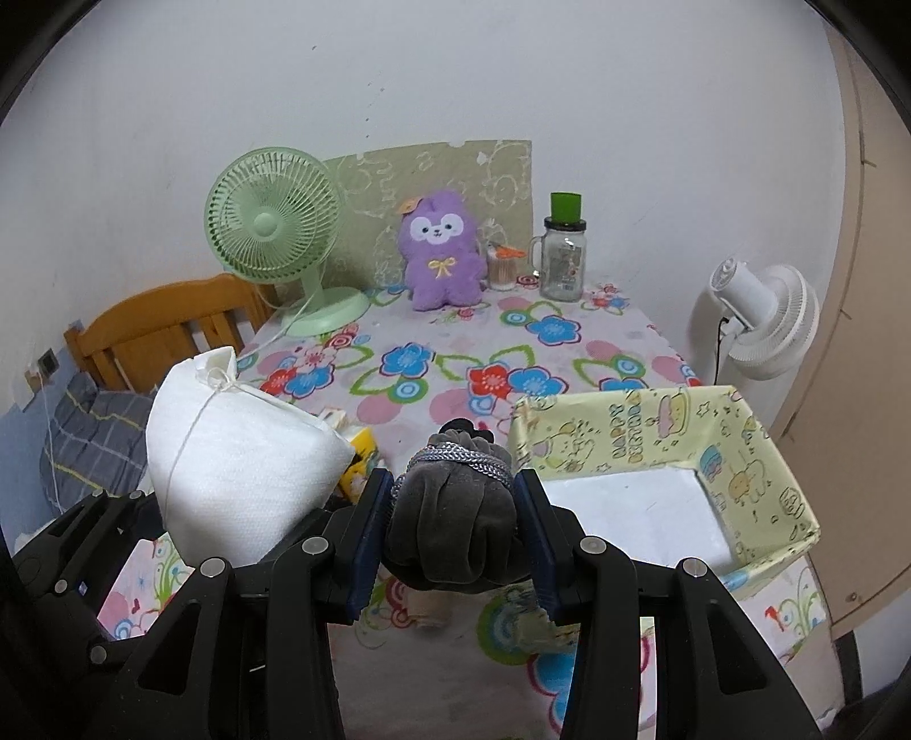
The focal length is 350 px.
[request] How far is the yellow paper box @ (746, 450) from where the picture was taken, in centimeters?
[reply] 19.7
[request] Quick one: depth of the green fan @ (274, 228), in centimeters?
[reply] 40.3
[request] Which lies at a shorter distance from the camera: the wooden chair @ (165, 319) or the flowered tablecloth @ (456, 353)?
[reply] flowered tablecloth
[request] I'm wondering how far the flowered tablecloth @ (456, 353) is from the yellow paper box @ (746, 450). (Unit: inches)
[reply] 14.4
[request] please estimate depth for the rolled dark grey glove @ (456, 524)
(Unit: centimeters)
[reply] 9.5
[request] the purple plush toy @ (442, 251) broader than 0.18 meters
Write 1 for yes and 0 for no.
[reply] 0
